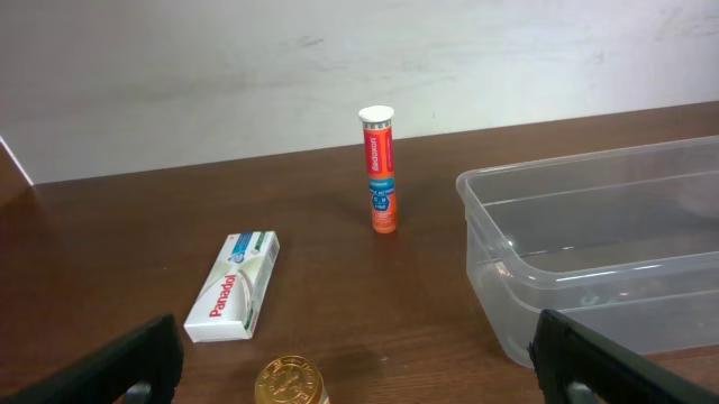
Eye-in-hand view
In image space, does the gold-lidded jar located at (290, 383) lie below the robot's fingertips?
yes
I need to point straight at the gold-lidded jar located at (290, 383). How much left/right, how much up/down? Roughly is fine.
left by 0.04m and down by 0.11m
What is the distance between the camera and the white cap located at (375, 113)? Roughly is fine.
0.34m
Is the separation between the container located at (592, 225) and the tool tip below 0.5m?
yes
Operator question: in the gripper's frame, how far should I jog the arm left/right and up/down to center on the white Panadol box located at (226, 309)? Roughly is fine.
left by 0.11m and down by 0.14m
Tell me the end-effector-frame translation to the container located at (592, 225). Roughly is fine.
right by 0.22m, down by 0.10m and forward by 0.22m
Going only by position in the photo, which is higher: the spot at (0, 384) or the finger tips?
the finger tips
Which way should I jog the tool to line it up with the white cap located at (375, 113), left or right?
right
